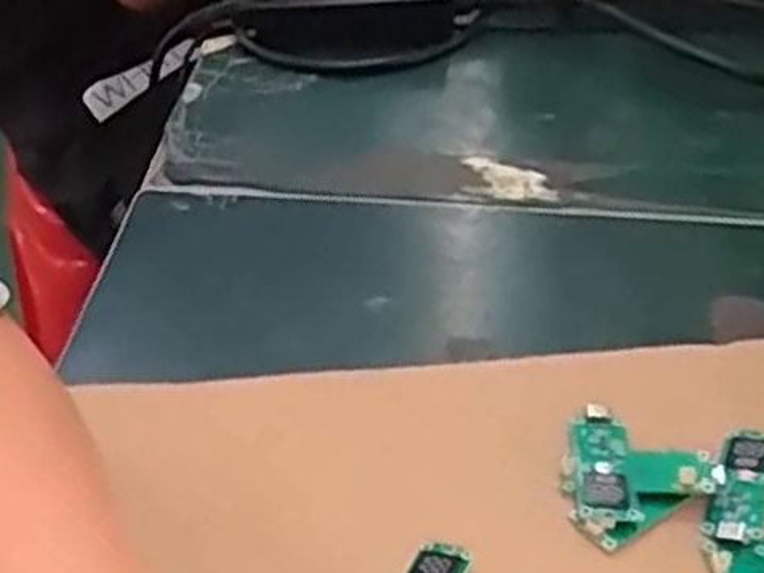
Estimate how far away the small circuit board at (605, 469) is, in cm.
35.5
